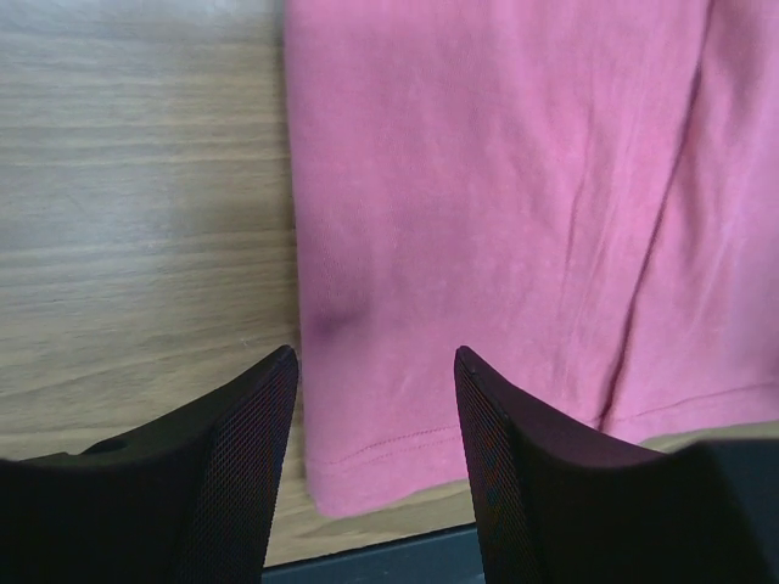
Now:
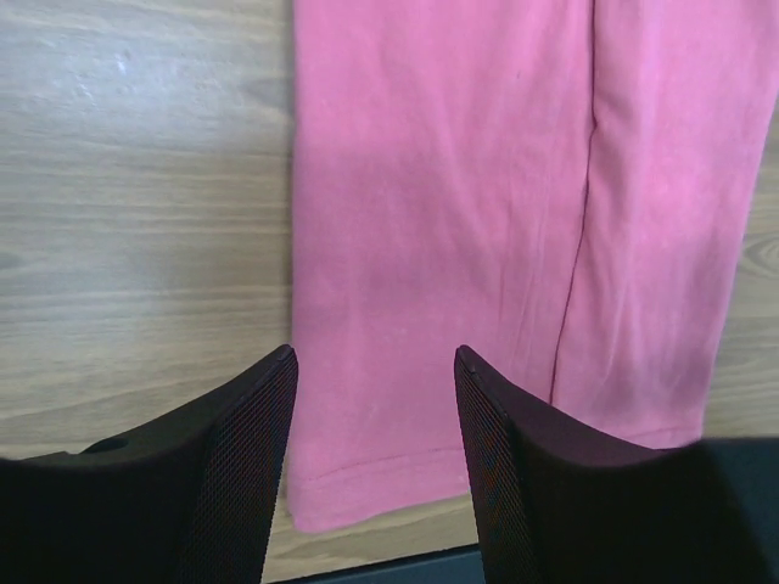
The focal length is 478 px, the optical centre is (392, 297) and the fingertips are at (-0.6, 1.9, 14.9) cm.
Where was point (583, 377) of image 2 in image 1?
[664, 331]
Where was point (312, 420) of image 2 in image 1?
[332, 398]
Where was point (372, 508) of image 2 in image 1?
[406, 487]
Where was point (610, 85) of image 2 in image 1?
out of view
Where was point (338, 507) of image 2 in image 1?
[367, 490]
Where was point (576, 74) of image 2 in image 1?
out of view
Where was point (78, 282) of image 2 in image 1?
out of view
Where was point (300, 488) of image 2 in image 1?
[321, 473]
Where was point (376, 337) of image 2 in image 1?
[409, 294]
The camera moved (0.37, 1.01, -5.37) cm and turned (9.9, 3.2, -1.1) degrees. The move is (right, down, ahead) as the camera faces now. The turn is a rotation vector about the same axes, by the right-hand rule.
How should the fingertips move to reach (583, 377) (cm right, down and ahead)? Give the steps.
In image 1: (664, 331)
Lens distortion: small
Without the rotation = (664, 331) rotated by (-9.9, -3.2, 1.1) degrees = (635, 419)
Shift in x = 635 - 583 = 52 px
Pixels from centre = 635 - 392 = 243 px
Depth = (focal length · move right - pixels from centre · move ahead) / shift = (478 · 0.37 - 243 · (-5.37)) / 52 = (176.86 - (-1304.91)) / 52 = 1481.77 / 52 = 28.5 cm
Right of the camera = (x - centre x) · depth / focal length = (583 - 392) · 28.5 / 478 = 11.4 cm
Down from the camera = (y - centre y) · depth / focal length = (377 - 297) · 28.5 / 478 = 4.8 cm
From the fingertips = (right, down, depth) - fingertips = (11.4, 4.8, 28.5) - (-0.6, 1.9, 14.9) = (12.0, 2.9, 13.6) cm
Between the fingers? no
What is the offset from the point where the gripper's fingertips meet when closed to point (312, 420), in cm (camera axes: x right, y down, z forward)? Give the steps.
In image 1: (332, 398)
Lens distortion: small
Without the rotation = (332, 398) rotated by (-9.9, -3.2, 1.1) degrees = (298, 488)
Shift in y = 488 - 420 = 68 px
Pixels from centre = 488 - 297 = 191 px
Depth = (focal length · move down - pixels from centre · move ahead) / shift = (478 · 1.01 - 191 · (-5.37)) / 68 = (482.78 - (-1025.67)) / 68 = 1508.45 / 68 = 22.2 cm
Right of the camera = (x - centre x) · depth / focal length = (312 - 392) · 22.2 / 478 = -3.7 cm
Down from the camera = (y - centre y) · depth / focal length = (420 - 297) · 22.2 / 478 = 5.7 cm
From the fingertips = (right, down, depth) - fingertips = (-3.7, 5.7, 22.2) - (-0.6, 1.9, 14.9) = (-3.1, 3.8, 7.3) cm
Between the fingers? no
